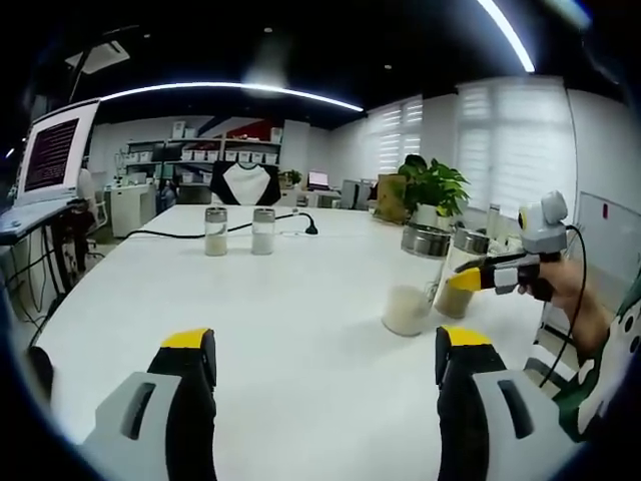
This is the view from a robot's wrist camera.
Q: Now determine: the surface at [361, 175] or the surface at [232, 372], which is farther from the camera?
A: The surface at [361, 175].
Q: Estimate the camera's range to the surface at [260, 223].
A: 15 inches.
Q: What's the camera depth reading for the surface at [426, 401]?
A: 5 inches.
Q: Estimate the distance that separates the surface at [232, 372] and the surface at [361, 170].
A: 170 inches.
Q: Check whether the distance from the camera to the surface at [389, 123] is below 220 inches. Yes or no?
A: Yes.
